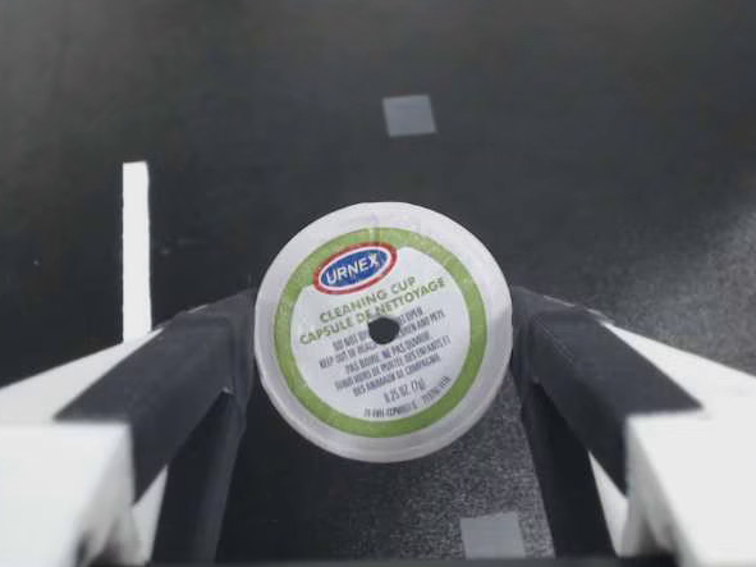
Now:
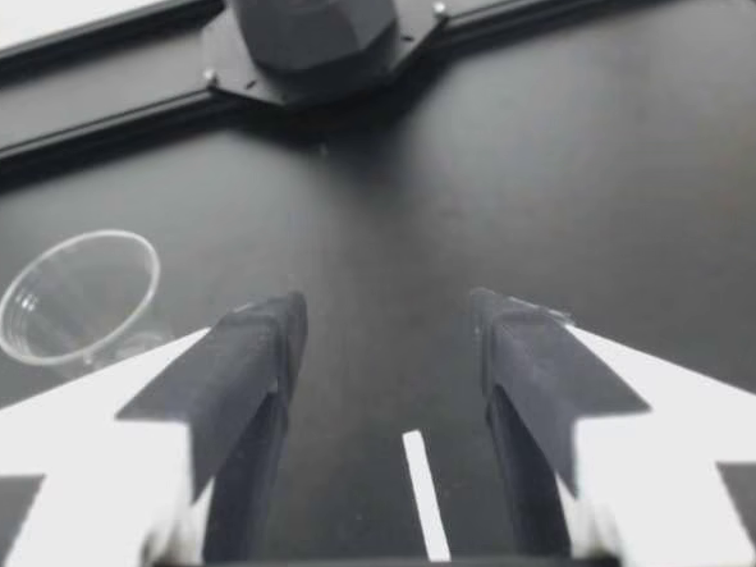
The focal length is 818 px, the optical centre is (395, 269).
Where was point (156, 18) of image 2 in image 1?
out of view
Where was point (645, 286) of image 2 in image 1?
[495, 28]
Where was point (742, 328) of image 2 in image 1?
[603, 106]
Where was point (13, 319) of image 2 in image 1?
out of view
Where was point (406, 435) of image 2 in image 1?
[126, 171]
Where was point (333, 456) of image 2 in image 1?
[15, 183]
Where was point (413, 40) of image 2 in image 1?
out of view
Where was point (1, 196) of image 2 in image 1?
out of view
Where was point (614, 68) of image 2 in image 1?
out of view
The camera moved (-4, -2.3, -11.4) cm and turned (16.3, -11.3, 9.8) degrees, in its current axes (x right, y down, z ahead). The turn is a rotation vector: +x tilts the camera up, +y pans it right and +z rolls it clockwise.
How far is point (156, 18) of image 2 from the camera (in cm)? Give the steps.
In image 1: out of view, so can't triangulate
Estimated depth ≈ 71.9 cm
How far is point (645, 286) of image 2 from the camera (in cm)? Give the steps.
In image 1: (495, 28)
Lens distortion: small
Corrected for the turn = (495, 28) rotated by (-16.3, 11.3, -9.8) degrees = (633, 235)
Shift in y = 235 − 286 = -51 px
Pixels from centre = 235 − 269 = -34 px
Depth = (focal length × move down − pixels from centre × move ahead) / shift = (818 × (-2.3) − (-34) × (-11.4)) / (-51) = (-1881.4 − 387.6) / (-51) = -2269 / (-51) = 44.5 cm
